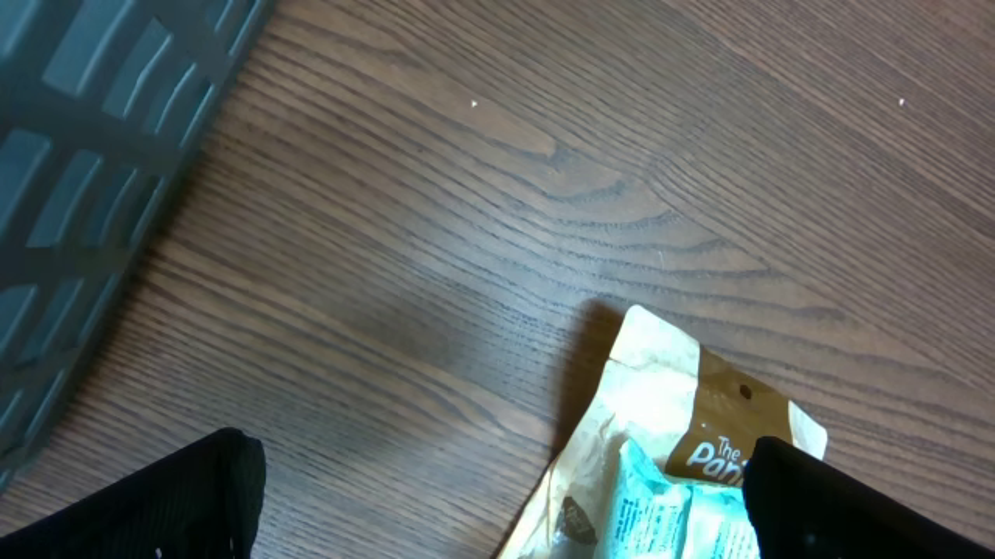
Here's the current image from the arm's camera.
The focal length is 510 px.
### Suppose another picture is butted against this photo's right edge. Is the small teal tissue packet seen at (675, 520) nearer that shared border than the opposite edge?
Yes

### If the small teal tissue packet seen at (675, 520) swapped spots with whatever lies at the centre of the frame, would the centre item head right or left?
Right

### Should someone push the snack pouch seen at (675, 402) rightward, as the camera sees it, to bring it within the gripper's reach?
No

